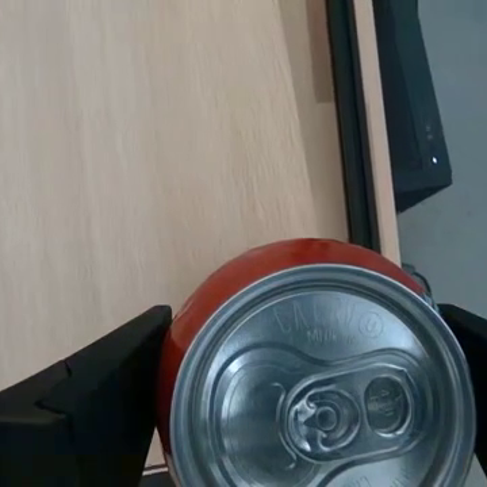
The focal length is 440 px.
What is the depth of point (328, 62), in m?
0.371
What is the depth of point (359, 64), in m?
0.360
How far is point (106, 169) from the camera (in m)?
0.207
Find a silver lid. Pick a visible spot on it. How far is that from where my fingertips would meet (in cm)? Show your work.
Where the fingertips would meet: at (309, 321), depth ≈ 10.9 cm
Silver lid: at (322, 387), depth ≈ 7.6 cm
Forward = object depth − fingertip depth = 7.6 − 10.9 = -3.3 cm
Right of the fingertips ≈ -0.1 cm
Down from the fingertips ≈ 0.6 cm
Total distance = √(forward² + right² + down²) = √((-3.3)² + (-0.1)² + 0.6²) = 3.4 cm
